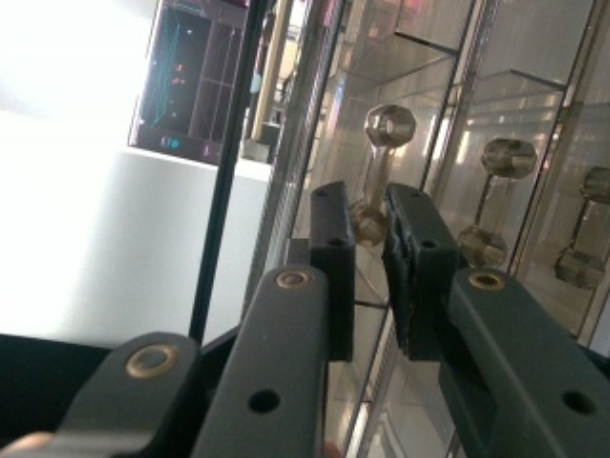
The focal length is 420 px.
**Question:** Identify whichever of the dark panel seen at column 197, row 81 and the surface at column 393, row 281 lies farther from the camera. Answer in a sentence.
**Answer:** Looking at the dark panel seen at column 197, row 81 and the surface at column 393, row 281, the one further back is the dark panel seen at column 197, row 81.

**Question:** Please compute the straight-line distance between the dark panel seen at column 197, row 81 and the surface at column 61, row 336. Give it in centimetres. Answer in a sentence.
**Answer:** The real-world distance between the dark panel seen at column 197, row 81 and the surface at column 61, row 336 is approximately 89.8 cm.

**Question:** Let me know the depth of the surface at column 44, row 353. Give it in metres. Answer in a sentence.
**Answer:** From where the picture was taken, the surface at column 44, row 353 is about 1.157 m away.

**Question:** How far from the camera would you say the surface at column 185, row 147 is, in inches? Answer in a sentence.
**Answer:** The surface at column 185, row 147 sits 55.2 in from the camera.

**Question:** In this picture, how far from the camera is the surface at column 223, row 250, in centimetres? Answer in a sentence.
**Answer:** In camera coordinates, the surface at column 223, row 250 has a depth of 139.8 cm.

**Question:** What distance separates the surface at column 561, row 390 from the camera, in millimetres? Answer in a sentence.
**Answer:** The camera sees the surface at column 561, row 390 at a depth of 49 mm.

